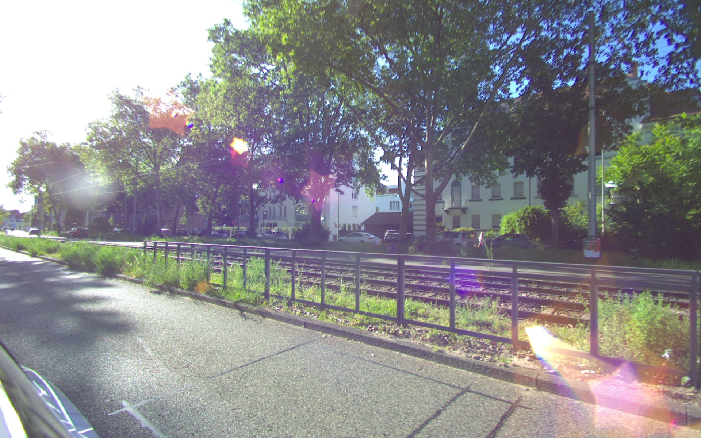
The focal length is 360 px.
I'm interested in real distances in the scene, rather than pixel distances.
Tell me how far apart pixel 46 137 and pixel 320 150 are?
7684cm

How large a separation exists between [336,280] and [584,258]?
14.2m

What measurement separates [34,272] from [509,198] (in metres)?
38.5

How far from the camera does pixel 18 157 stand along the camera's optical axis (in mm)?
70165

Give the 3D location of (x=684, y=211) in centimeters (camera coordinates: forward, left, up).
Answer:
(1610, -1499, 28)

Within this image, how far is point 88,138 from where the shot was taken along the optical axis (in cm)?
4284

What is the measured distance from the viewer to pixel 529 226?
1290 inches

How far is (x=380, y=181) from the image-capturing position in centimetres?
3755

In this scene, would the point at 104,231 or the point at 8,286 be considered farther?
the point at 104,231

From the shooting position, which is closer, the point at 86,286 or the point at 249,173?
the point at 86,286

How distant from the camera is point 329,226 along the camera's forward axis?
5536cm

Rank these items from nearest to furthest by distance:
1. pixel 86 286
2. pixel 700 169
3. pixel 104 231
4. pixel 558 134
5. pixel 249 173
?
pixel 86 286 < pixel 558 134 < pixel 700 169 < pixel 249 173 < pixel 104 231

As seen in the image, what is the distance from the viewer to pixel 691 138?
29610 mm

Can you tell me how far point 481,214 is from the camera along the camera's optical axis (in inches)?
1594

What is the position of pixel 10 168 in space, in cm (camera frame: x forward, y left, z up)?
(7089, 6507, 927)

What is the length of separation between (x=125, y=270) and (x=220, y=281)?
377cm

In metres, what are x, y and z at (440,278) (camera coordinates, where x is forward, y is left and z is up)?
(12.21, -3.19, -1.97)

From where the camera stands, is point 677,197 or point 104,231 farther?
point 104,231

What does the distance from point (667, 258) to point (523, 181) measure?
22733 mm

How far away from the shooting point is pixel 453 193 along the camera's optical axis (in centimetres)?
4266

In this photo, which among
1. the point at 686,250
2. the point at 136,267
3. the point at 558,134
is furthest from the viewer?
the point at 558,134

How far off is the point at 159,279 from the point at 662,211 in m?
19.9

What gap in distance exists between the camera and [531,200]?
37.3 meters
